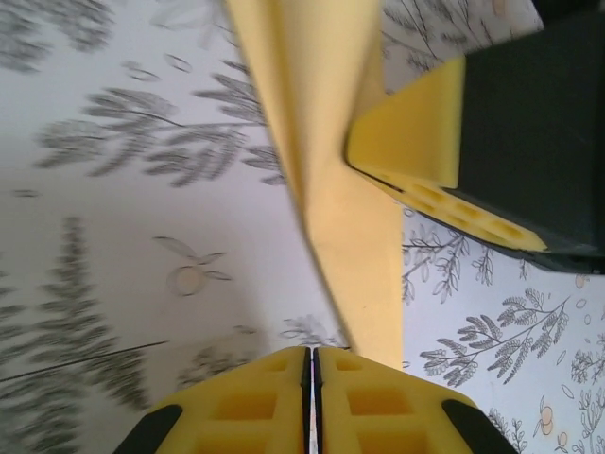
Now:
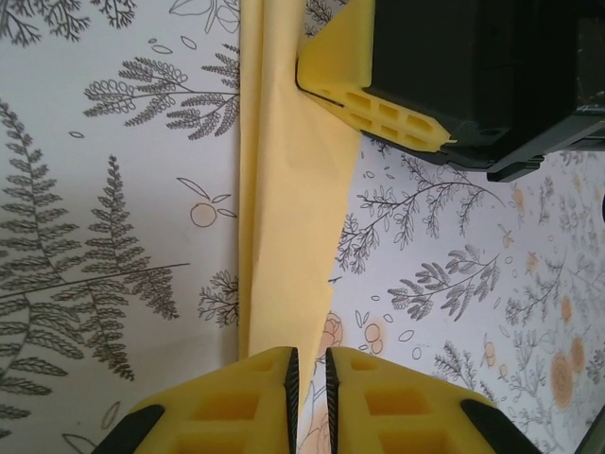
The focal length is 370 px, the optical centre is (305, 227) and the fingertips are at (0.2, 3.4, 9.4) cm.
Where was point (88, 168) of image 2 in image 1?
[40, 235]
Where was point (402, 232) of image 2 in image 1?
[444, 280]
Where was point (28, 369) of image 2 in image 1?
out of view
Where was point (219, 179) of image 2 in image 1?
[211, 235]
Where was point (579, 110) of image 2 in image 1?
out of view
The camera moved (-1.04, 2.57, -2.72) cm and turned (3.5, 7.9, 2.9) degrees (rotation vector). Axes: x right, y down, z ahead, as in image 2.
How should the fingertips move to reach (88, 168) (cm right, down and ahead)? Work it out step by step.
In image 1: (40, 235)
Lens distortion: small
Without the rotation = (40, 235) rotated by (-3.5, -7.9, -2.9) degrees = (-46, 277)
Shift in x = -46 - 88 = -134 px
Pixels from centre = -46 - 305 = -351 px
Depth = (focal length * move right - pixels from centre * move ahead) / shift = (370 * (-1.04) - (-351) * (-2.72)) / (-134) = (-384.8 - 954.72) / (-134) = -1339.52 / (-134) = 10.0 cm
Right of the camera = (x - centre x) * depth / focal length = (88 - 305) * 10.0 / 370 = -5.9 cm
Down from the camera = (y - centre y) * depth / focal length = (168 - 227) * 10.0 / 370 = -1.6 cm
From the fingertips = (right, down, depth) - fingertips = (-5.9, -1.6, 10.0) - (0.2, 3.4, 9.4) = (-6.1, -5.0, 0.6) cm
Between the fingers? no
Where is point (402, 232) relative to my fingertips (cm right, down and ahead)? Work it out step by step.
In image 1: (444, 280)
Lens distortion: small
Without the rotation = (444, 280) rotated by (-3.5, -7.9, -2.9) degrees = (392, 295)
Shift in y = 295 - 232 = 63 px
Pixels from centre = 295 - 227 = 68 px
Depth = (focal length * move down - pixels from centre * move ahead) / shift = (370 * 2.57 - 68 * (-2.72)) / 63 = (950.9 - (-184.96)) / 63 = 1135.86 / 63 = 18.0 cm
Right of the camera = (x - centre x) * depth / focal length = (402 - 305) * 18.0 / 370 = 4.7 cm
Down from the camera = (y - centre y) * depth / focal length = (232 - 227) * 18.0 / 370 = 0.2 cm
From the fingertips = (right, down, depth) - fingertips = (4.7, 0.2, 18.0) - (0.2, 3.4, 9.4) = (4.5, -3.2, 8.6) cm
Between the fingers? no
